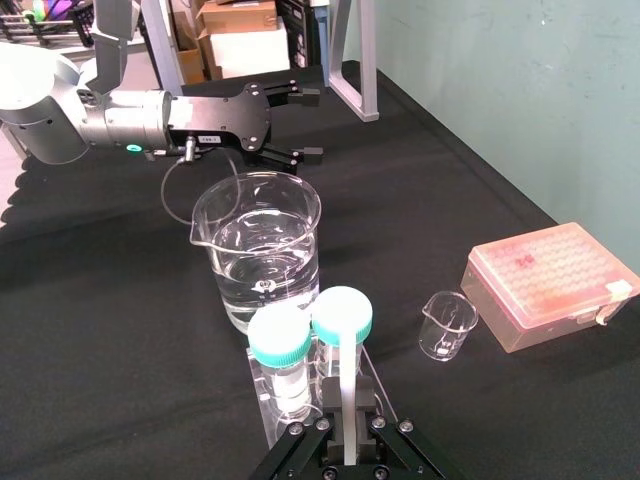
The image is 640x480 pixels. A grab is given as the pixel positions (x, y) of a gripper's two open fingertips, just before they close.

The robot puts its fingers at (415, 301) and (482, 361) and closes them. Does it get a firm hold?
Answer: Yes

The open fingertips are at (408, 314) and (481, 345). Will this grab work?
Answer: Yes

